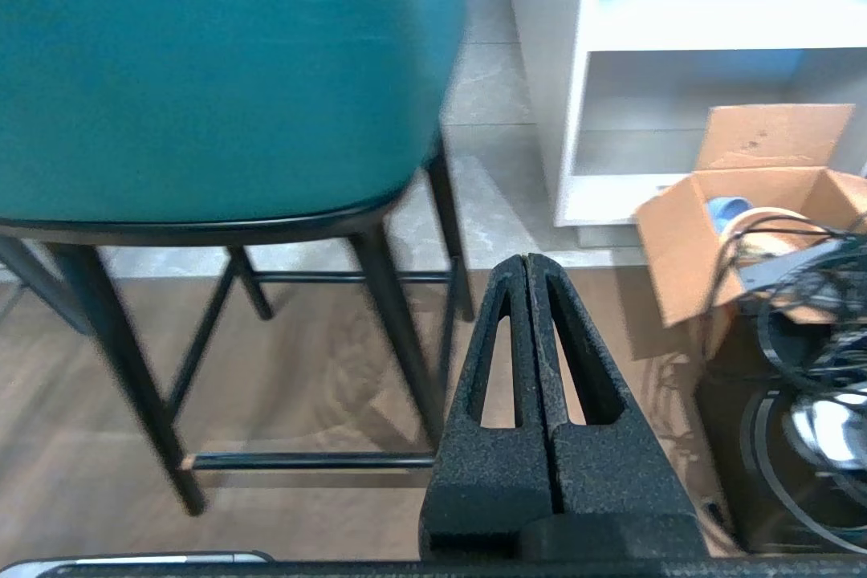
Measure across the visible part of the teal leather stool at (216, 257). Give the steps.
True span ~ 52.9 cm
Endpoints: (54, 257), (461, 257)
Span in the image = 461 - 54 = 407 px
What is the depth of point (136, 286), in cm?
107.4
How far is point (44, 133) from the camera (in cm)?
27.8
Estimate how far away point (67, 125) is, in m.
0.275
